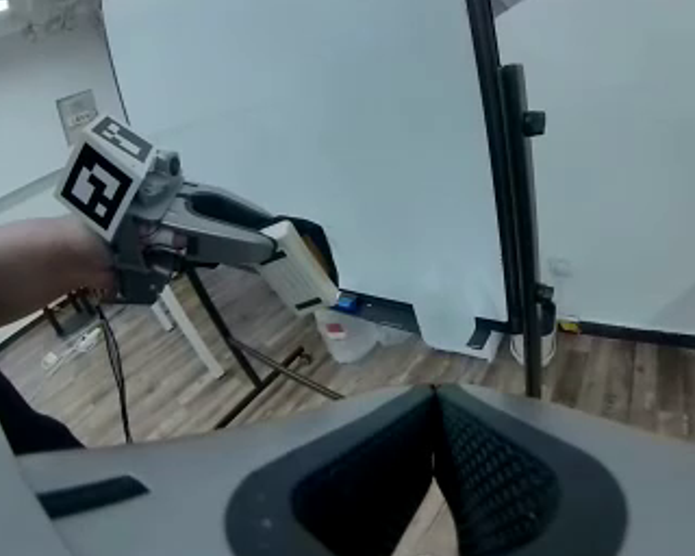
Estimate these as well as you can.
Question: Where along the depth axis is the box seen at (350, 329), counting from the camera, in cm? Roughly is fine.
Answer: about 159 cm

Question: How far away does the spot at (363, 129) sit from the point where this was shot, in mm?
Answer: about 386 mm

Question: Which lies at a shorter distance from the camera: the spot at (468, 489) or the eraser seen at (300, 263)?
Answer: the spot at (468, 489)

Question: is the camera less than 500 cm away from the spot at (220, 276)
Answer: yes

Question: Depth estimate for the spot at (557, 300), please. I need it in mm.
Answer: about 1241 mm

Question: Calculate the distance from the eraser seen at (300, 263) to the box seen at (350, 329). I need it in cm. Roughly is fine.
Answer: about 128 cm

